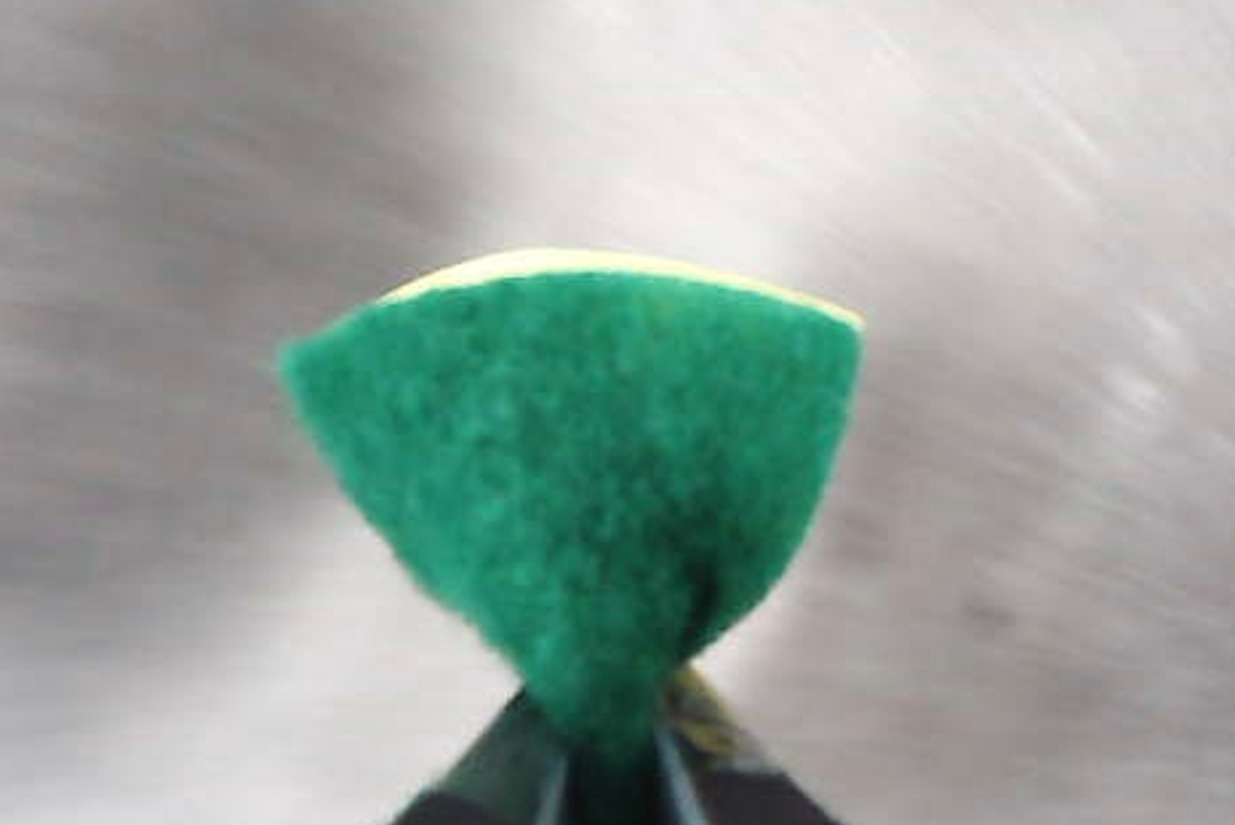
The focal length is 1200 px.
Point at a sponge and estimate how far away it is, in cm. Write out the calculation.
Location: (585, 441)
Endpoints: (422, 585), (744, 281)
Size in the image = sqrt((744 - 422)^2 + (585 - 281)^2) = 443 px
True size: about 4.4 cm
Depth = focal length * true size / size in the image = 1200 * 4.4 / 443 = 11.9 cm
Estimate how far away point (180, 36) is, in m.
0.266
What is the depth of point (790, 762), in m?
0.205
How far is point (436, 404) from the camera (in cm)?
11.6
